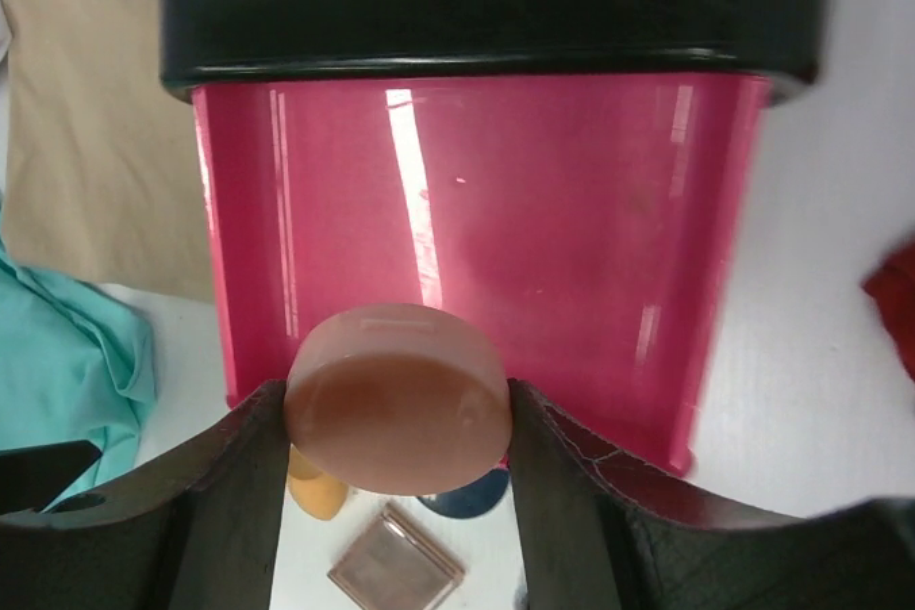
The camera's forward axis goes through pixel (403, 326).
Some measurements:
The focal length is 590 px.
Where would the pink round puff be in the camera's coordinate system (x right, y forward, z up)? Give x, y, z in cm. (-0.1, 12.8, -1.5)
